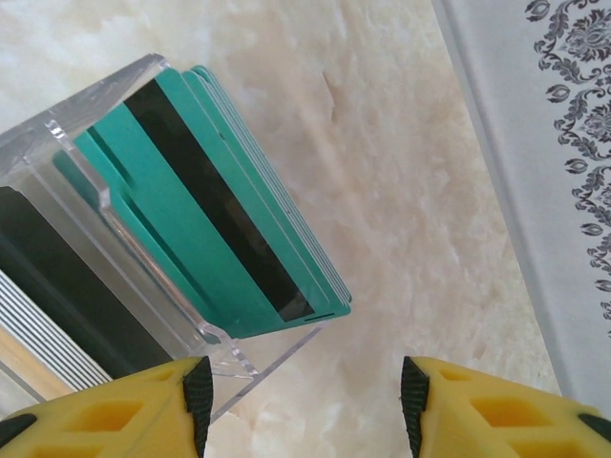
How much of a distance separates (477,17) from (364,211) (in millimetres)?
178

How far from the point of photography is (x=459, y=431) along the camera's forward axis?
0.200ft

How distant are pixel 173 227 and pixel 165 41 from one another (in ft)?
0.32

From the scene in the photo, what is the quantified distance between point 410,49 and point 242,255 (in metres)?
0.20

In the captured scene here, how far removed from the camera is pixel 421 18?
25.2cm

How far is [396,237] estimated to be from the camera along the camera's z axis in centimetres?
24.4

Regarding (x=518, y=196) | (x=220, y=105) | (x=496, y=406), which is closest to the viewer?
(x=496, y=406)

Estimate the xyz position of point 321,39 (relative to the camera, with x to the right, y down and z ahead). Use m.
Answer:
(0.009, -0.108, 0.208)

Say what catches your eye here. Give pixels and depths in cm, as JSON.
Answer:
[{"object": "teal cards", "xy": [220, 211], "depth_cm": 11.2}]

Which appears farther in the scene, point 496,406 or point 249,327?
point 249,327

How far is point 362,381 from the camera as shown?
231 millimetres

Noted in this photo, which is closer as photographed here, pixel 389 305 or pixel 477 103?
pixel 389 305

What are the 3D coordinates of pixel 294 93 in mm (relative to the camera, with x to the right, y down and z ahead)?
(-6, -74, 199)

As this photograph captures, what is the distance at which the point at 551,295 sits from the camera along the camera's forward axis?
14.05 inches

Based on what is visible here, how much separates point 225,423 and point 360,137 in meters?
0.17

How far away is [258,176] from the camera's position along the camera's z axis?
0.351ft

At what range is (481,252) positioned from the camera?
11.63 inches

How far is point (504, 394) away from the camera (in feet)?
0.23
